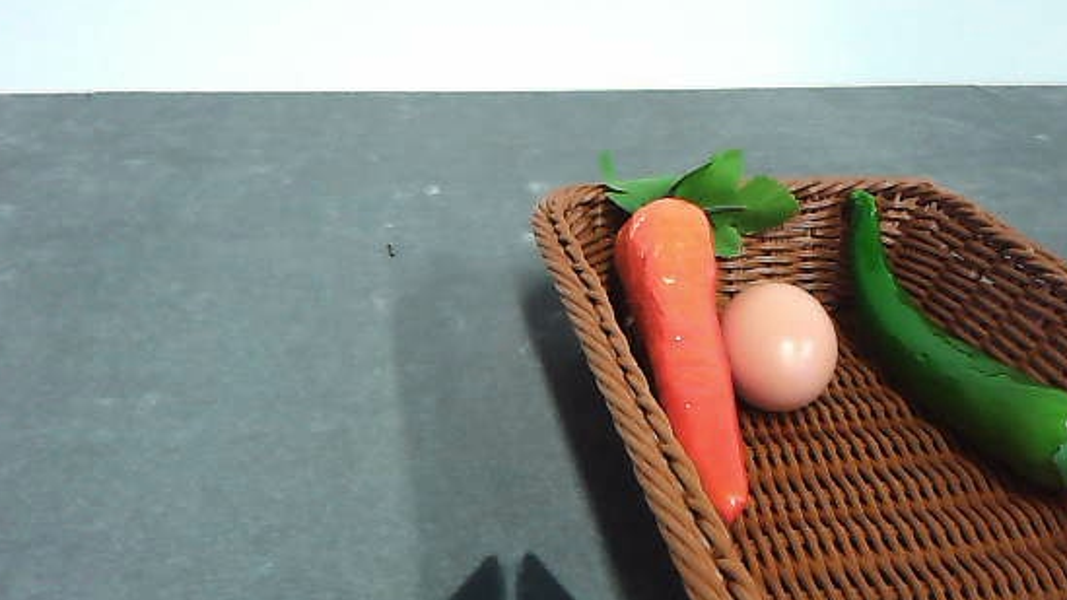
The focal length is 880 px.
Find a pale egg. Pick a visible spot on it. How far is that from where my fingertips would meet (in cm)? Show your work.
Where the fingertips would meet: pixel (519, 579), depth ≈ 12.3 cm
Pale egg: pixel (778, 344), depth ≈ 31.8 cm
Ahead = object depth − fingertip depth = 31.8 − 12.3 = 19.5 cm
Right of the fingertips ≈ 9.5 cm
Down from the fingertips ≈ -3.8 cm
Total distance = √(ahead² + right² + down²) = √(19.5² + 9.5² + (-3.8)²) = 22.0 cm
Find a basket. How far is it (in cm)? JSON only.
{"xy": [889, 542], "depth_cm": 28.5}
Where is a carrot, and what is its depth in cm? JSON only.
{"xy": [685, 348], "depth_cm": 31.2}
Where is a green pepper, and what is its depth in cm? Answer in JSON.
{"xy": [964, 377], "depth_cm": 31.9}
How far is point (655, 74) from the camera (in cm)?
72.1
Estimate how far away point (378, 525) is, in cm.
29.6
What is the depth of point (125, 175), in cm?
53.4
